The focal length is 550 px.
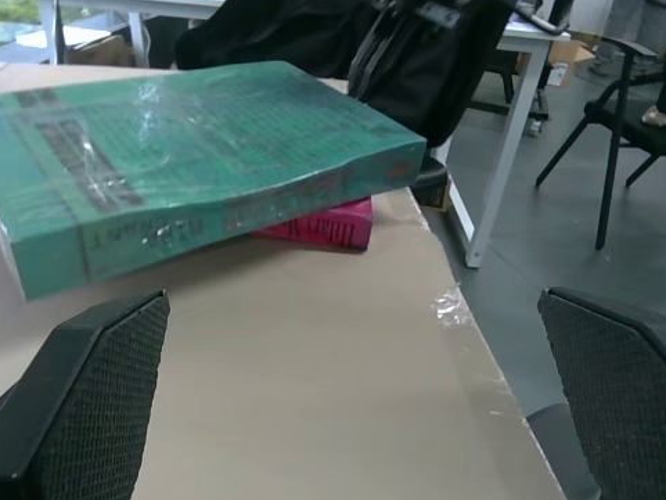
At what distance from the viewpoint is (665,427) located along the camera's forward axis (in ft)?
0.230

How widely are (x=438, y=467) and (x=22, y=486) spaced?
167 mm

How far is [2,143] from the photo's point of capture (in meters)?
0.253

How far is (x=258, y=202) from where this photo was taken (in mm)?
255

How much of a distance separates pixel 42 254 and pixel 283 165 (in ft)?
0.398

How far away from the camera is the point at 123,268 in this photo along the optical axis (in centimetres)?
22.1

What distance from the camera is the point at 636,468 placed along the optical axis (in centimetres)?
7.5

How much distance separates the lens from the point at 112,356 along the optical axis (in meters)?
0.074

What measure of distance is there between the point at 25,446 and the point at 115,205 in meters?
0.181

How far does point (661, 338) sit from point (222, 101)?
30.0cm

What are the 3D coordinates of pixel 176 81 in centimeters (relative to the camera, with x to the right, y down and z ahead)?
(-10.1, -11.0, 35.2)

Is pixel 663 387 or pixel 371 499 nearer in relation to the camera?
pixel 663 387

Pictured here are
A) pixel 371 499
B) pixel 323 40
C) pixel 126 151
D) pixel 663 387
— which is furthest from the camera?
pixel 323 40

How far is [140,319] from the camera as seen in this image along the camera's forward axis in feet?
0.286

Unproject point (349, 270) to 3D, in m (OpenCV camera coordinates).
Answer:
(0.009, 0.011, 0.291)

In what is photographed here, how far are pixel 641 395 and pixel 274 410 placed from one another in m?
0.150

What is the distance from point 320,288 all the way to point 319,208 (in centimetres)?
4.2

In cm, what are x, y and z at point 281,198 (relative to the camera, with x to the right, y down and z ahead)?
(-2.5, -2.4, 26.3)

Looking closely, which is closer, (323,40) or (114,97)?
(114,97)

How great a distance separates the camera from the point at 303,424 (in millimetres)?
201

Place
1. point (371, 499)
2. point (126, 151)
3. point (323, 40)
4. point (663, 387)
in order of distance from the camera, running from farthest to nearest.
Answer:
1. point (323, 40)
2. point (126, 151)
3. point (371, 499)
4. point (663, 387)

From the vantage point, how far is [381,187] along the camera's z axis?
1.021 ft
